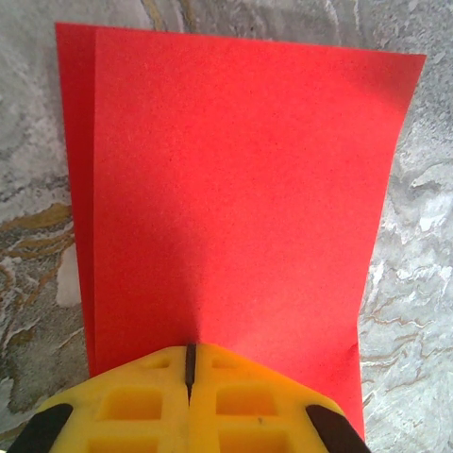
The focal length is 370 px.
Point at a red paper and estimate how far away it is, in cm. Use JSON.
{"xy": [230, 159], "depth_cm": 7.8}
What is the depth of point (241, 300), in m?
0.09
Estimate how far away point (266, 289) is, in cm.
9.8
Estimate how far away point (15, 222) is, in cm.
6.0
